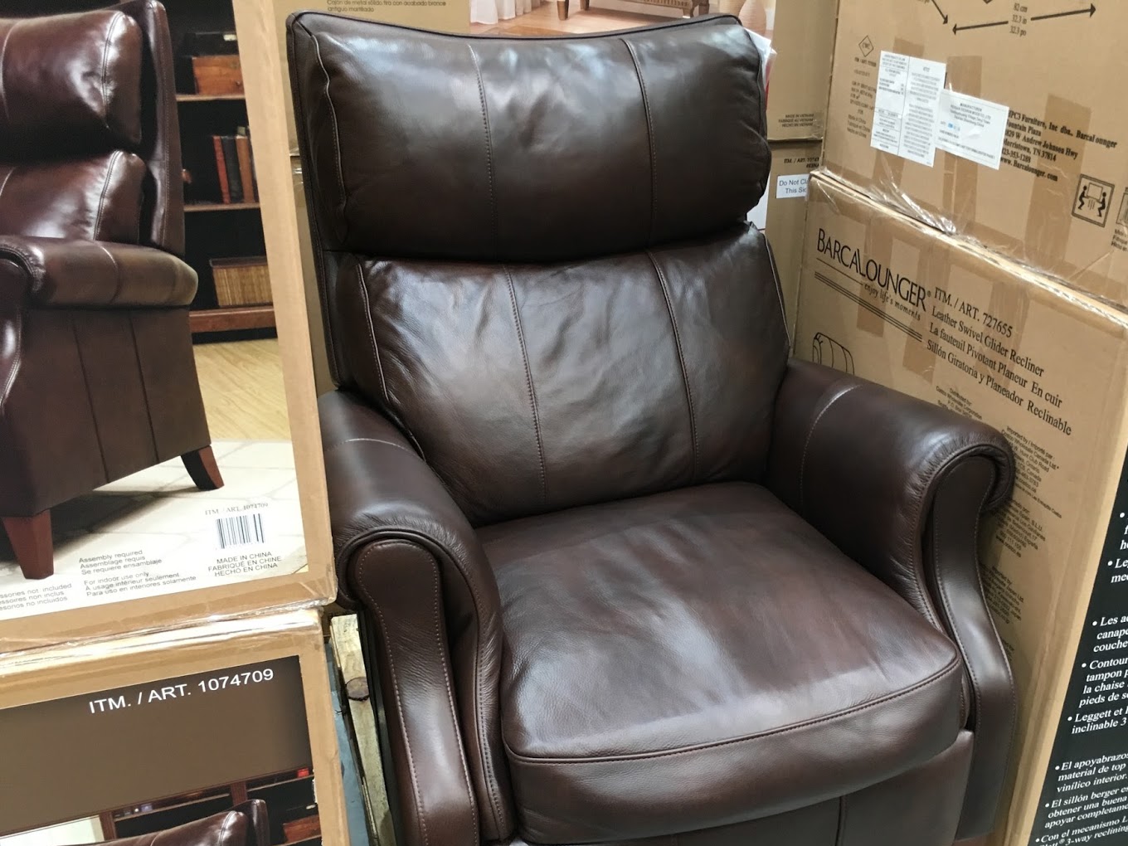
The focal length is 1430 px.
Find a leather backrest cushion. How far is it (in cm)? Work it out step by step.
Pixel: (524, 137)
Endpoints: (302, 137), (763, 137)
Span in the image = 763 - 302 = 461 px
Real span: about 60.7 cm
Distance from the camera = focal length * real span / span in the image = 1430 * 60.7 / 461 = 188.3 cm
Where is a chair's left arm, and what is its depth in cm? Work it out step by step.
Pixel: (906, 523)
Endpoints: (827, 368), (994, 818)
Span in the image = sqrt((994 - 827)^2 + (818 - 368)^2) = 480 px
Real span: about 58.9 cm
Distance from the camera = focal length * real span / span in the image = 1430 * 58.9 / 480 = 175.5 cm
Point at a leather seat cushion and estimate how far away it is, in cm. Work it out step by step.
Pixel: (702, 667)
Endpoints: (508, 654), (961, 683)
Span in the image = sqrt((961 - 508)^2 + (683 - 654)^2) = 454 px
Real span: about 51.0 cm
Distance from the camera = focal length * real span / span in the image = 1430 * 51.0 / 454 = 160.6 cm
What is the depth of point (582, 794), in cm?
149.7
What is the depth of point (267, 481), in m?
1.34
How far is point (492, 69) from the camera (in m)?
1.86
